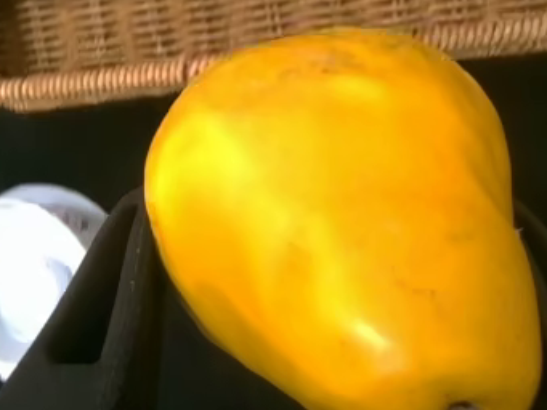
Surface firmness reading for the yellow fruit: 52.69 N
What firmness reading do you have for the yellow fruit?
The yellow fruit's firmness reading is 52.69 N.

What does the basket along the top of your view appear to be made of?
It appears to be made of woven wicker.

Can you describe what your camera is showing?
A large, smooth yellow-orange fruit fills much of the view, with a woven basket edge behind it, a white object at the left and dark gripper-like parts beside it.

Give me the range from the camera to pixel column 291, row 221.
7.9 centimetres

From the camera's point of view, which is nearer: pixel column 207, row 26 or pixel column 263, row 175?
Pixel column 263, row 175

